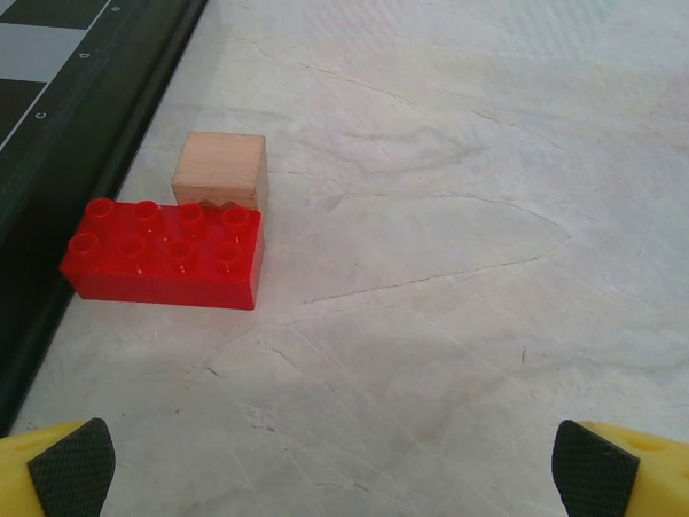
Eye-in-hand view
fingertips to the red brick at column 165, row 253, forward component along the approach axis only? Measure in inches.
2.8 in

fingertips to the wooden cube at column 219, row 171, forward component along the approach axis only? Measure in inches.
3.7 in

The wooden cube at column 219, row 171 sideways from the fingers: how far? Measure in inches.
Left by 1.6 in

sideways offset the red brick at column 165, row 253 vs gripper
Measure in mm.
Left by 55 mm

